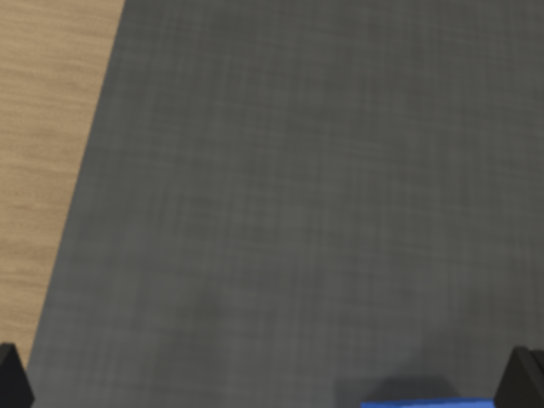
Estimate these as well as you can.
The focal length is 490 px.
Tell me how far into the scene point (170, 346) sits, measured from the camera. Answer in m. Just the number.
0.223
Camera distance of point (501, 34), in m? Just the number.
0.317
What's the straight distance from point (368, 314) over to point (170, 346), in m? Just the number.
0.097
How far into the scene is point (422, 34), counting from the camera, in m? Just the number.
0.308
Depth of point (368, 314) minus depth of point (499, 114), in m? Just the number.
-0.054
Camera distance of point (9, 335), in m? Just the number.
0.983
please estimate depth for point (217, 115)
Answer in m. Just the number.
0.269
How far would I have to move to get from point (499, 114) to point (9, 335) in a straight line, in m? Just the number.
1.013
